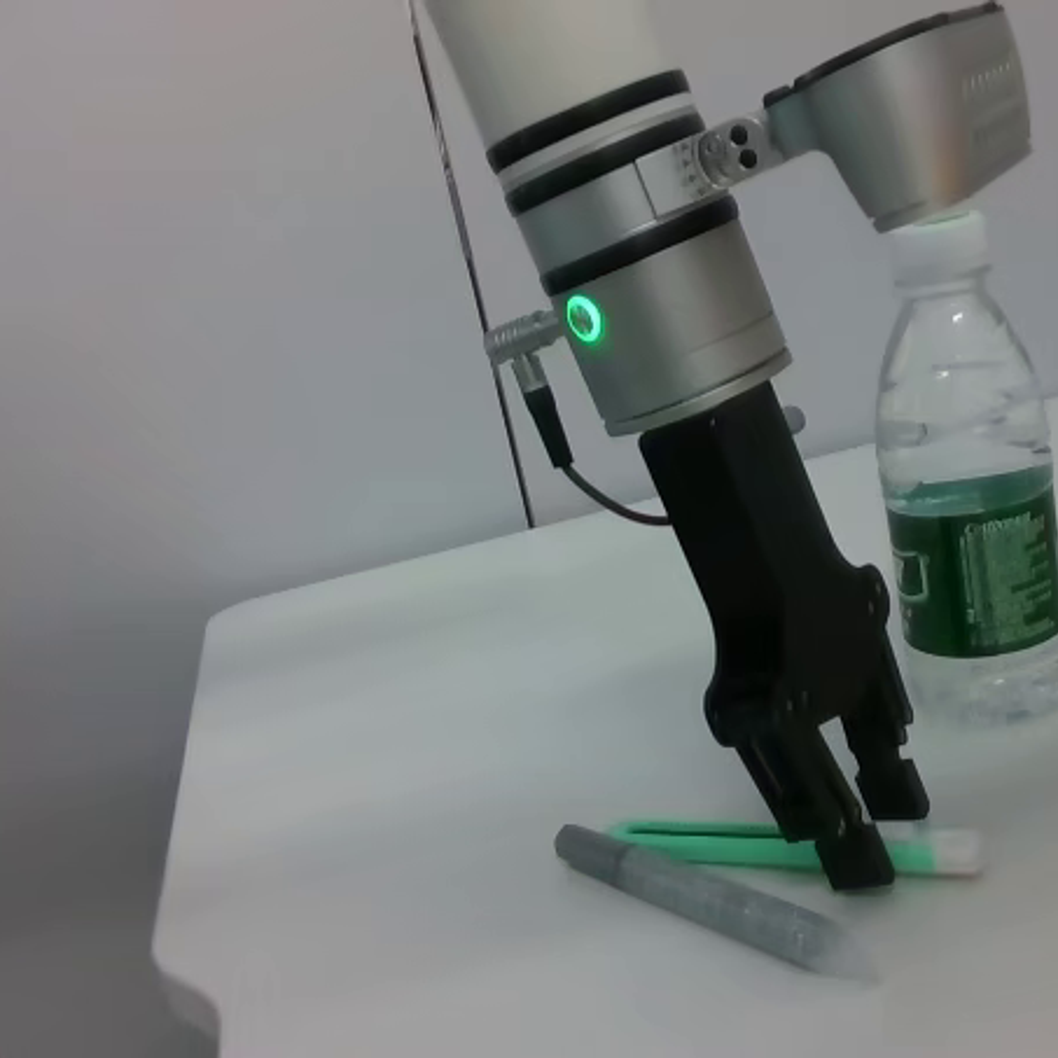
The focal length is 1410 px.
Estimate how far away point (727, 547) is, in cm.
37.8
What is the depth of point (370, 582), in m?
0.821
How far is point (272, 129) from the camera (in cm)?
78.2
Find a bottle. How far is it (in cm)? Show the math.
Pixel: (963, 426)
Edge pixels: (884, 482), (1053, 459)
Span in the image = √((1053 - 884)² + (482 - 459)²) = 171 px
Physical span ≈ 5.8 cm
Distance from the camera = focal length · physical span / span in the image = 1410 · 5.8 / 171 = 47.8 cm
